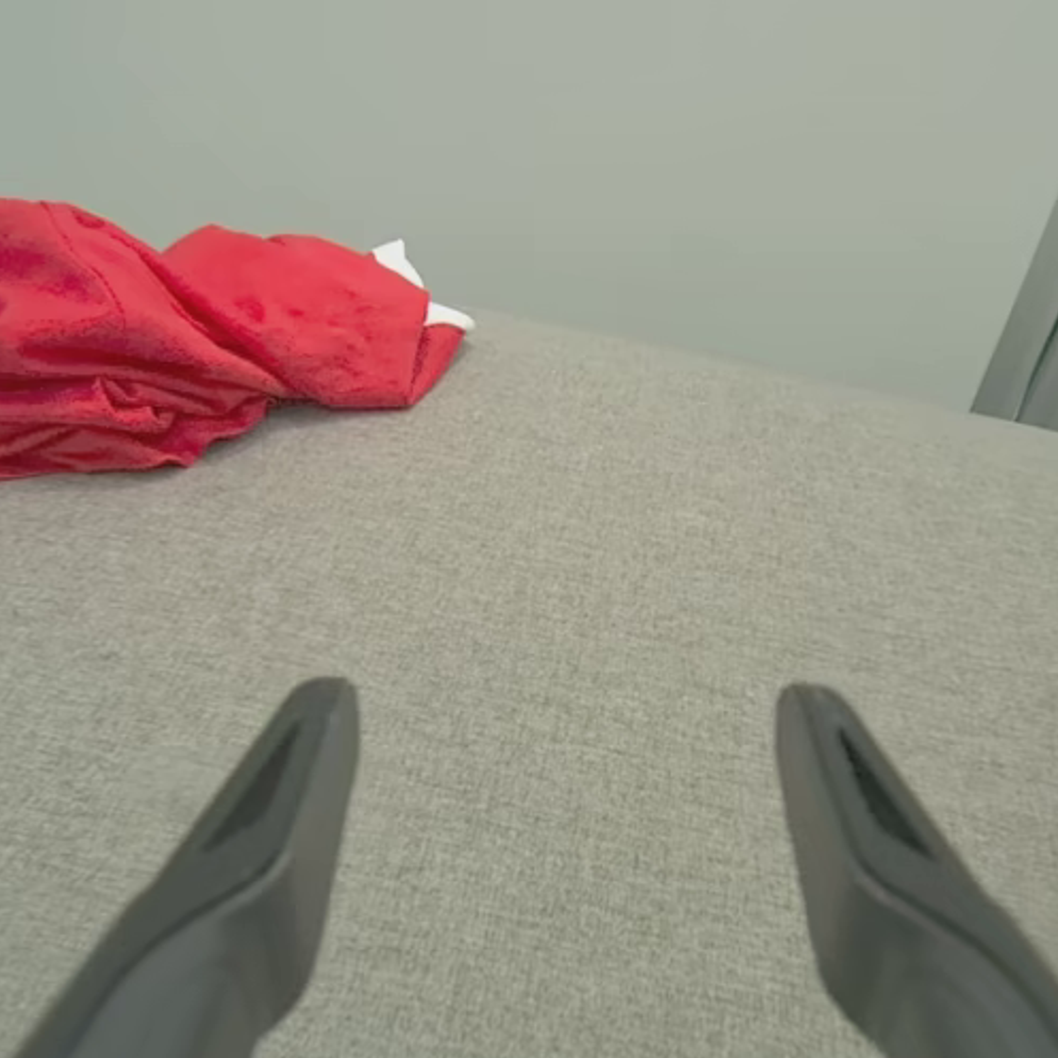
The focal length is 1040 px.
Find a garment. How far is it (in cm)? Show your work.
Location: (28, 345)
Edge pixels: (76, 207), (76, 469)
Apparent size = 469 - 207 = 262 px
Actual size ≈ 7.6 cm
Distance = focal length · actual size / apparent size = 1040 · 7.6 / 262 = 30.2 cm
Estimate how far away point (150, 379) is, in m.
0.300
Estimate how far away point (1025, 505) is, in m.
0.370
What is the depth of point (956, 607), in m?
0.308
